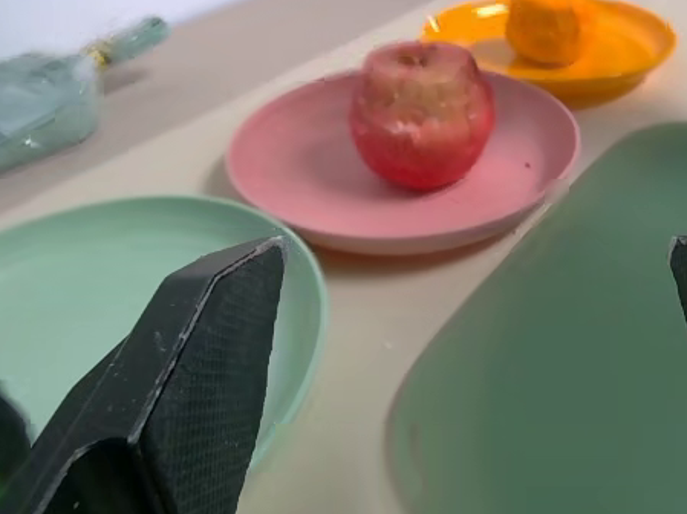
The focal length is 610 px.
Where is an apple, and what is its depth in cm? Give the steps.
Position in the image: (420, 120)
Endpoints: (421, 42), (421, 190)
Apparent span = 190 − 42 = 148 px
Physical span ≈ 7.5 cm
Distance from the camera = focal length × physical span ÷ apparent span = 610 × 7.5 ÷ 148 = 30.9 cm
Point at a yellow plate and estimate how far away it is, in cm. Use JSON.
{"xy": [634, 42], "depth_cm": 47.2}
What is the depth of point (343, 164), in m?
0.344
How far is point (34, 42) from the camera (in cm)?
48.4
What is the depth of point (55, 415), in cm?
6.0
